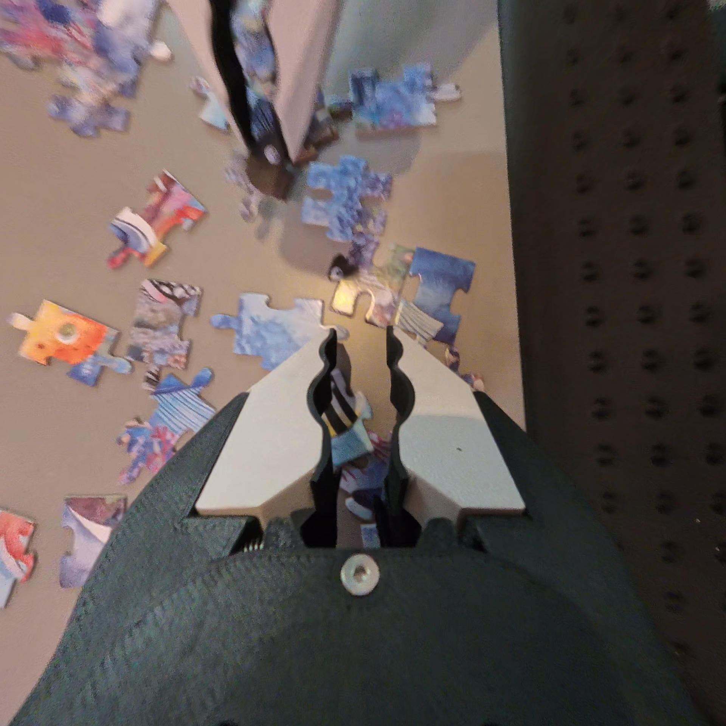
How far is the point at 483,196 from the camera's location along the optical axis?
170mm

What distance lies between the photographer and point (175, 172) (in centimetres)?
17.5

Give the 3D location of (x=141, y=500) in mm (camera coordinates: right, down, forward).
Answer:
(-47, 29, 64)

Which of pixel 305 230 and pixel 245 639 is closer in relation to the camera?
pixel 245 639

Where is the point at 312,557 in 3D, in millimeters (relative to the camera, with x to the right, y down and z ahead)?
(-9, 33, 51)

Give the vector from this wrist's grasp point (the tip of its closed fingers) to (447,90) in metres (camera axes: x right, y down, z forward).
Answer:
(0.048, -0.139, 0.021)

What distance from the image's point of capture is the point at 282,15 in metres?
0.11

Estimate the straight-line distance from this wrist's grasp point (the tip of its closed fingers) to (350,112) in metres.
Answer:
0.13

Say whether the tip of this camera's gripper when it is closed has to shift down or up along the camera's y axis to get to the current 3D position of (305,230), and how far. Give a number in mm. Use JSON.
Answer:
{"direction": "up", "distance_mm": 59}

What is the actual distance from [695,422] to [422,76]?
0.23m

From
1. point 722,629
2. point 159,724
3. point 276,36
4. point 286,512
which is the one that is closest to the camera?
point 159,724

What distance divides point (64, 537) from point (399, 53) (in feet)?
1.08

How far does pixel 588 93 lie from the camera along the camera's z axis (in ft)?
0.49

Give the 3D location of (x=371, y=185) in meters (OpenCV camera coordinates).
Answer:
(0.005, -0.100, 0.172)

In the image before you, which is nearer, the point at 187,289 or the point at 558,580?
the point at 558,580

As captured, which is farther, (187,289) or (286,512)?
(187,289)

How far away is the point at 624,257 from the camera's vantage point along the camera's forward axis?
5.74 inches

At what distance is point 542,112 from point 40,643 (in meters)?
0.38

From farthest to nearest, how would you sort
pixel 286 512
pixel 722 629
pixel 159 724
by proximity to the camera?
1. pixel 722 629
2. pixel 286 512
3. pixel 159 724

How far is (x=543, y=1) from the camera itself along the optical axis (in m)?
0.15

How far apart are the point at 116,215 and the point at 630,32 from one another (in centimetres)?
28.6

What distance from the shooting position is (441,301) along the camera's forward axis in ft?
0.55

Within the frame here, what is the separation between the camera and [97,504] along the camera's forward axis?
165mm

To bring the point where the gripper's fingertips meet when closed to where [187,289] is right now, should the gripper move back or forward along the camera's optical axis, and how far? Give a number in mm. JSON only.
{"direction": "forward", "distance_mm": 20}

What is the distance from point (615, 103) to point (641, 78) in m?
0.02

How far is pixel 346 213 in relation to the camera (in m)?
0.17

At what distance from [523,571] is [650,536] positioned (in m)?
0.14
